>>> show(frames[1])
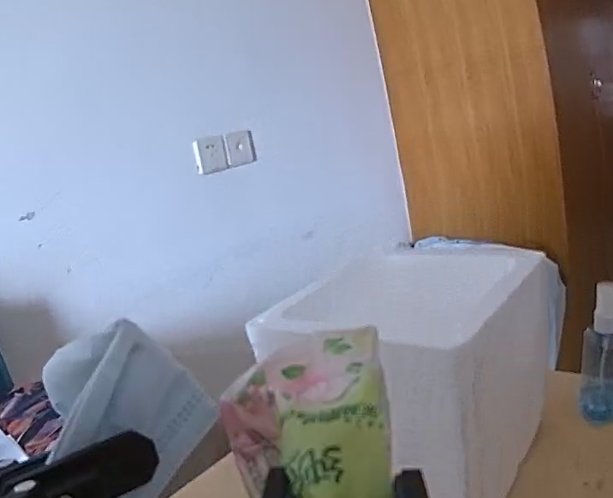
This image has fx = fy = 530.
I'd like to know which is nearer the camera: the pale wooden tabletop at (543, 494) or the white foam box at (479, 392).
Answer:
white foam box
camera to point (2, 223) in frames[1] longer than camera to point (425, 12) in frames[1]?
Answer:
no
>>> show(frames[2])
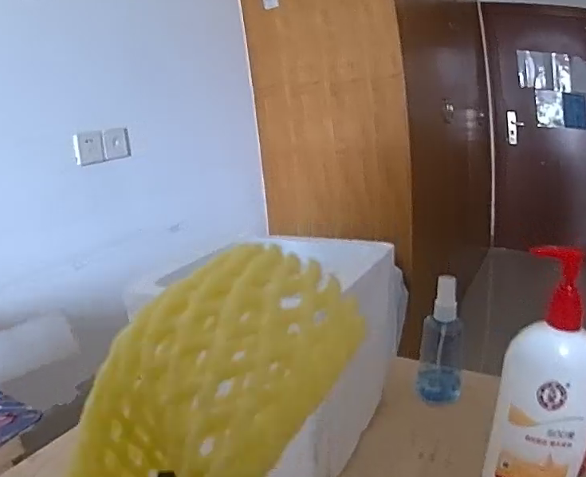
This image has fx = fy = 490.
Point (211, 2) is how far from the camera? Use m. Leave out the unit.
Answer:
1.608
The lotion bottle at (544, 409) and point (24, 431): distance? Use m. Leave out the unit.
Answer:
0.501
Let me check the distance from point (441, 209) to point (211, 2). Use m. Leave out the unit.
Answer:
1.248
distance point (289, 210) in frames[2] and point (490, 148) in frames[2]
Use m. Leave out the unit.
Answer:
2.536
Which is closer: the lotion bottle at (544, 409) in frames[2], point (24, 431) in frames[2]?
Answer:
lotion bottle at (544, 409) in frames[2]
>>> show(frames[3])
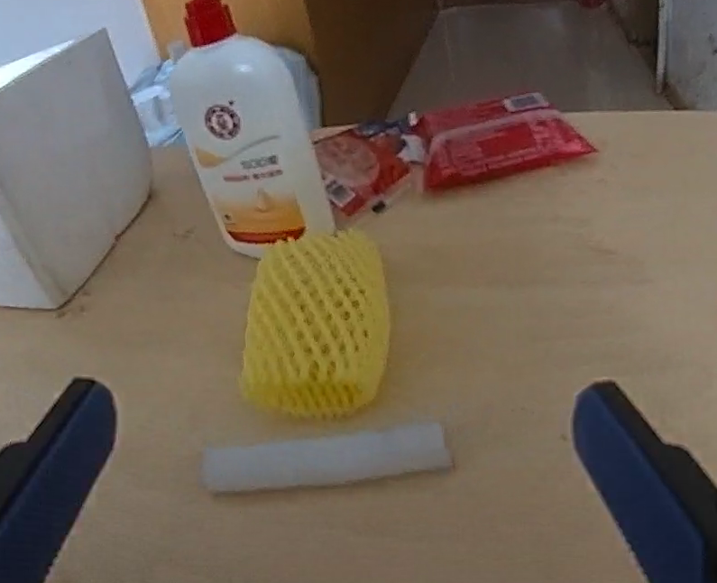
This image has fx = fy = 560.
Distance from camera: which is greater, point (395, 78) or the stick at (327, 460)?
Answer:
point (395, 78)
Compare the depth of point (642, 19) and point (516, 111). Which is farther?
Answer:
point (642, 19)
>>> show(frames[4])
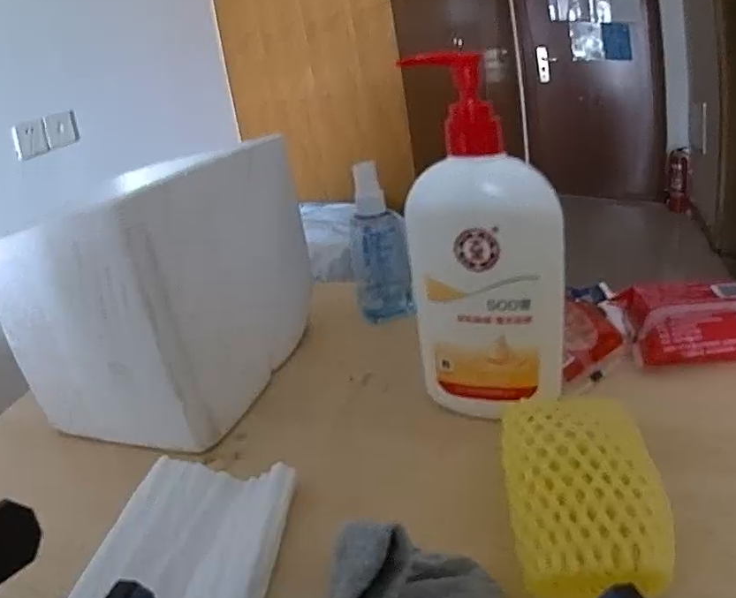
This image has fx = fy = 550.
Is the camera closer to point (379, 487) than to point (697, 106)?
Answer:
yes
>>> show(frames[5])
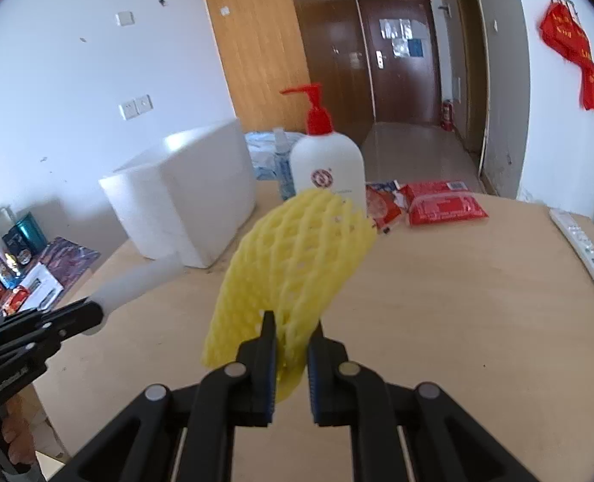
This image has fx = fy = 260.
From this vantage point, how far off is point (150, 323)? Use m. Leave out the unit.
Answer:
0.282
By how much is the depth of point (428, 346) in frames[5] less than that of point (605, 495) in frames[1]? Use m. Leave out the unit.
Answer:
0.113
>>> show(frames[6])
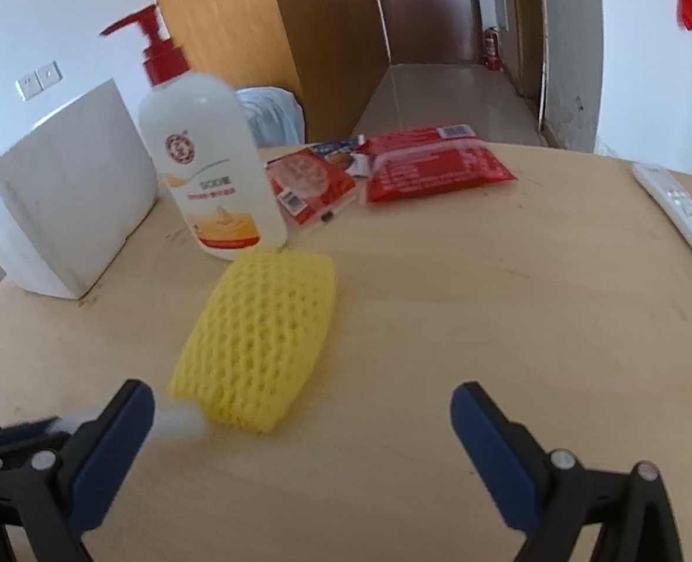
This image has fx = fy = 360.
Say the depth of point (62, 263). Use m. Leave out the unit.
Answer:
0.249
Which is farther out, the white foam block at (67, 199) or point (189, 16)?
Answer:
point (189, 16)
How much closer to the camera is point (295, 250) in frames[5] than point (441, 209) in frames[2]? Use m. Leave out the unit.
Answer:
1.988
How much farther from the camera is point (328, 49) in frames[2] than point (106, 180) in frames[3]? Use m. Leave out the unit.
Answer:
1.247
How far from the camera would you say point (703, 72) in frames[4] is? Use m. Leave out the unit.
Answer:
2.572
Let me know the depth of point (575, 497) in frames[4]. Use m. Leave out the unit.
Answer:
0.193
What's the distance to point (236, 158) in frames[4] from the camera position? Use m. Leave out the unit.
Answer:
0.334
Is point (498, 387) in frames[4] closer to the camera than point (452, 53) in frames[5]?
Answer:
yes
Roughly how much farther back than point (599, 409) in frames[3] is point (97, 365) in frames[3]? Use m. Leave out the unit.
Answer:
0.217
